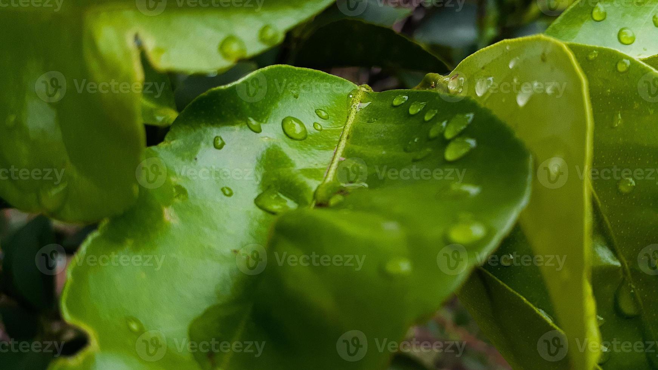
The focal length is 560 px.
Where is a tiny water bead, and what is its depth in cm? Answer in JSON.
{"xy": [274, 202], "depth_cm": 6.3}
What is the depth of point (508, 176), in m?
0.05
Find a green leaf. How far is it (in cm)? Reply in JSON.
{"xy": [364, 48], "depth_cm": 11.0}
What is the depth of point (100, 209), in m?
0.06
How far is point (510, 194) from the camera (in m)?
0.05
